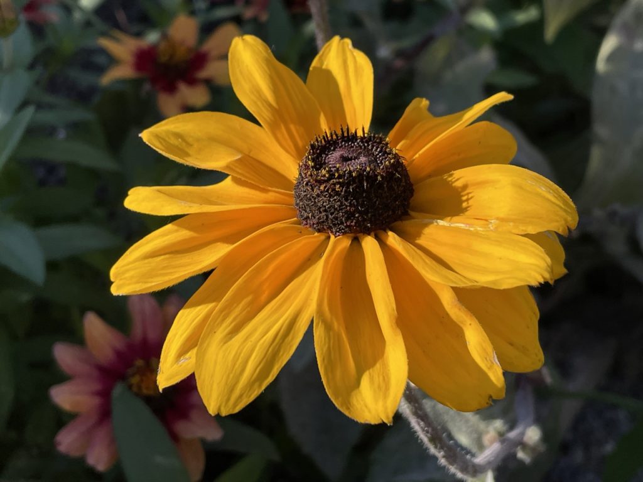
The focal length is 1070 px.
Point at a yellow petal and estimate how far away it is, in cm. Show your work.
Pixel: (358, 333)
Edge pixels: (346, 236), (370, 422)
Apparent size = sqrt((370 - 346)**2 + (422 - 236)**2) = 188 px
True size ~ 3.6 cm
Depth = focal length * true size / apparent size = 1070 * 3.6 / 188 = 20.5 cm
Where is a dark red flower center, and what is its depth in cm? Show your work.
Pixel: (169, 64)
Edge pixels: (134, 63), (205, 64)
Apparent size = sqrt((205 - 134)**2 + (64 - 63)**2) = 71 px
True size ~ 2.4 cm
Depth = focal length * true size / apparent size = 1070 * 2.4 / 71 = 36.2 cm
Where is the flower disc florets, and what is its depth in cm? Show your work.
Pixel: (351, 184)
Edge pixels: (294, 189), (409, 179)
Apparent size = sqrt((409 - 294)**2 + (189 - 179)**2) = 115 px
True size ~ 2.4 cm
Depth = focal length * true size / apparent size = 1070 * 2.4 / 115 = 22.3 cm
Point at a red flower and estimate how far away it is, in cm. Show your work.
Pixel: (172, 62)
Edge pixels: (105, 73), (226, 62)
Apparent size = sqrt((226 - 105)**2 + (73 - 62)**2) = 121 px
True size ~ 4.1 cm
Depth = focal length * true size / apparent size = 1070 * 4.1 / 121 = 36.3 cm
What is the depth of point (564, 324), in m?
0.363
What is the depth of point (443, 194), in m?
0.223
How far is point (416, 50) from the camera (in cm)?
35.7
